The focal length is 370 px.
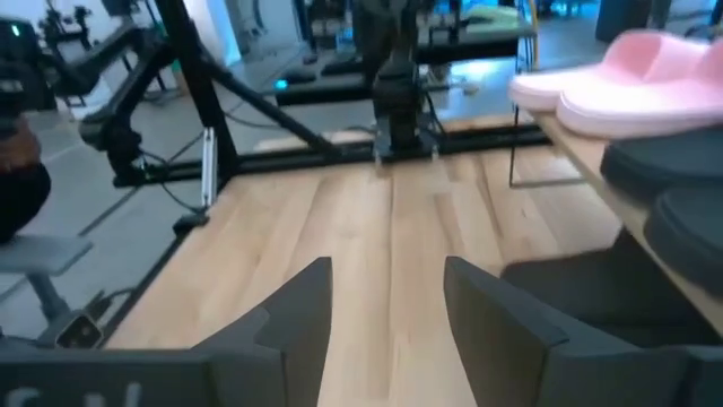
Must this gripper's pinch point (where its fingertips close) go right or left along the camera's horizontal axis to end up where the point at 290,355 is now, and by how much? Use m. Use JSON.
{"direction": "left", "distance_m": 0.022}

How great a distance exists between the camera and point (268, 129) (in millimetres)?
822

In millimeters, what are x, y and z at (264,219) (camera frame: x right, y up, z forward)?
(-153, -23, 603)

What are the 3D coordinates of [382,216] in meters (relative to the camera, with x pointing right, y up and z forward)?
(0.037, -0.016, 0.559)

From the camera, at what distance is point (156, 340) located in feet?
1.350

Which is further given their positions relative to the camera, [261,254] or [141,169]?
[141,169]

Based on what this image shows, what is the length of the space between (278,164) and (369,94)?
0.407m

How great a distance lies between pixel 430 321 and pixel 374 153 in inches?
15.86

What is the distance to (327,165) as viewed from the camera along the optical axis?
0.739 m

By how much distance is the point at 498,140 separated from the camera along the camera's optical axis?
2.246 feet

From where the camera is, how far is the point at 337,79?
1.072 meters

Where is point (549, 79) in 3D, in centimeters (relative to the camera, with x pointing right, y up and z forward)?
(23.2, 15.3, 44.1)

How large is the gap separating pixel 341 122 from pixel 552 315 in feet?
2.999

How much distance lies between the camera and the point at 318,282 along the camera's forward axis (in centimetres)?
8.5

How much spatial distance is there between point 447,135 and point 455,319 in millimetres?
675

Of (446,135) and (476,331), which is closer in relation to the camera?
(476,331)

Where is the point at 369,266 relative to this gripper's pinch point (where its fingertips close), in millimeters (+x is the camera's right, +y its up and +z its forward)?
(5, -58, 358)

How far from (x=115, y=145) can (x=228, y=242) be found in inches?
15.25

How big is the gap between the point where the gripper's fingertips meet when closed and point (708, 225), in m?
0.186

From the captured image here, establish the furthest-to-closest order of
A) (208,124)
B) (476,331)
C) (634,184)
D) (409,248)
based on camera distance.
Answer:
1. (208,124)
2. (409,248)
3. (634,184)
4. (476,331)

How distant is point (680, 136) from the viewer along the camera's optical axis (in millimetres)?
278

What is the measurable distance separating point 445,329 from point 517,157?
0.402 meters

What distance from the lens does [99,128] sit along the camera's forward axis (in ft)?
2.329

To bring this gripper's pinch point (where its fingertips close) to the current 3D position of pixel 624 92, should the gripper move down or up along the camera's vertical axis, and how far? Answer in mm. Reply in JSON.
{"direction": "up", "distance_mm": 135}

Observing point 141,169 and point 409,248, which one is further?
point 141,169

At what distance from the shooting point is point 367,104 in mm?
1064

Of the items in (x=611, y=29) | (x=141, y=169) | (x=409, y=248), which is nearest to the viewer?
(x=409, y=248)
